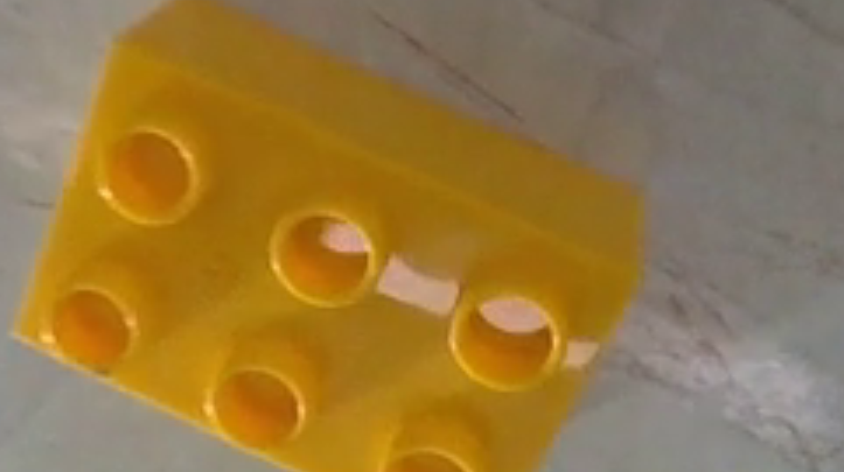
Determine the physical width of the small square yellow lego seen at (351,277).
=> Around 4.6 cm, I'd say.
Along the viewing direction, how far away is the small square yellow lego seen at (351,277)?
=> I'd say 11.4 cm.
